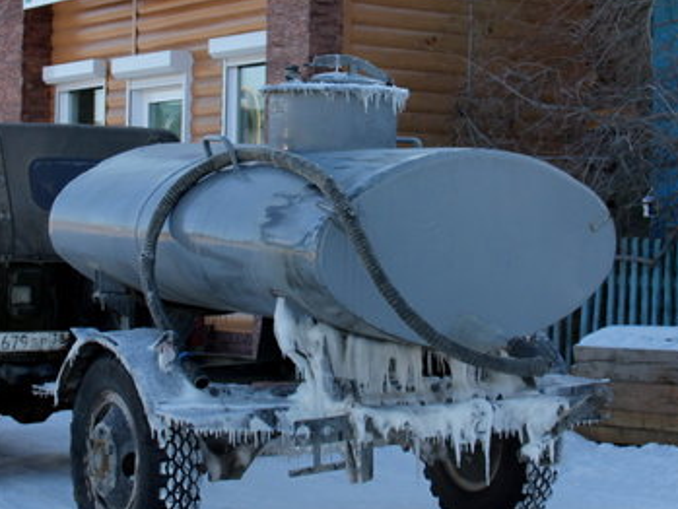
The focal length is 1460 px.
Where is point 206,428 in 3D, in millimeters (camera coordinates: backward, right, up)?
(-5994, -533, -702)

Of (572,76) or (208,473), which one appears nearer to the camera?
(208,473)

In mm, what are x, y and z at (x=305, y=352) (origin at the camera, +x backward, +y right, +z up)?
(-6243, -139, -415)

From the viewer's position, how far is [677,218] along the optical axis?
11463 millimetres

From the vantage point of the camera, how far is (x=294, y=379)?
23.4 feet

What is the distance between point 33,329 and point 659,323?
15.9 feet

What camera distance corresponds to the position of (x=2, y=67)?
1819 centimetres

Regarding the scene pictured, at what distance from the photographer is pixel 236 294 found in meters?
6.57

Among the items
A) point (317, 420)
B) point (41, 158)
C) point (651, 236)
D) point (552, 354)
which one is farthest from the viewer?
point (651, 236)

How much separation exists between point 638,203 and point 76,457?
5.99 m

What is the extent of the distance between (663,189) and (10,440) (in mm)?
5272

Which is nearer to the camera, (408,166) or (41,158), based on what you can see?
(408,166)

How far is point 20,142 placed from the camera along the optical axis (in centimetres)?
906

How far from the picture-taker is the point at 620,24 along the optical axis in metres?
12.0

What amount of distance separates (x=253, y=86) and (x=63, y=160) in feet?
18.4

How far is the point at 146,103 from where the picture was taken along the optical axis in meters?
16.5

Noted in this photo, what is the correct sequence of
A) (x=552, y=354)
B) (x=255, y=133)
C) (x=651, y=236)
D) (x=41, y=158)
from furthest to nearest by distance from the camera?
1. (x=255, y=133)
2. (x=651, y=236)
3. (x=41, y=158)
4. (x=552, y=354)

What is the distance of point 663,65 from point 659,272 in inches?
69.7

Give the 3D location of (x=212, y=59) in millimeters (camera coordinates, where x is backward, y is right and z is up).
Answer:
(-15139, -1312, 2030)

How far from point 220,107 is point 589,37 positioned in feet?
13.6

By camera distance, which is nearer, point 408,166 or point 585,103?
point 408,166

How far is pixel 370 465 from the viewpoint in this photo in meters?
6.31

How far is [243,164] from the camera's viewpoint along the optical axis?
6.85m
